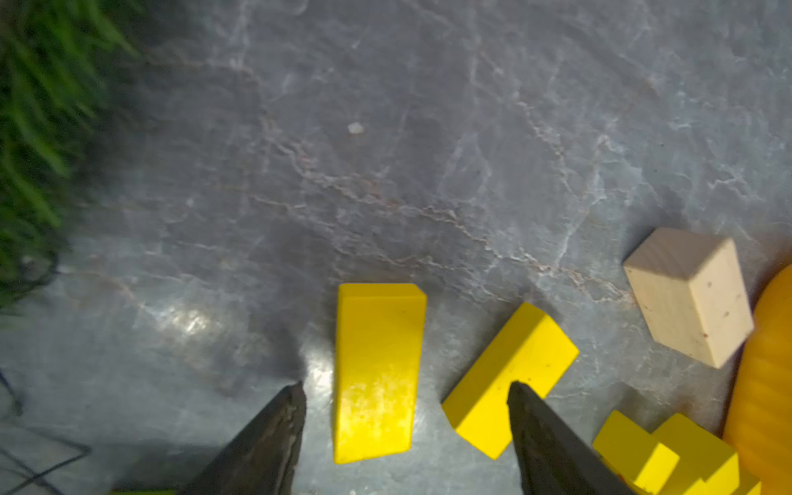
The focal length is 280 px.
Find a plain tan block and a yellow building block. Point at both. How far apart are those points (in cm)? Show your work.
Plain tan block: pixel (683, 267), depth ≈ 12.5 cm
Yellow building block: pixel (529, 354), depth ≈ 12.0 cm
Gap in the image plane ≈ 8.0 cm
Depth gap = 12.5 − 12.0 = 0.5 cm
Straight-line distance = √(gap in the image plane² + depth gap²) = √(8.0² + 0.5²) = 8.0 cm
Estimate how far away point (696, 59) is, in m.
0.135
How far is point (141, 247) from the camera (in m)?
0.086
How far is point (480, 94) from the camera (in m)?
0.108
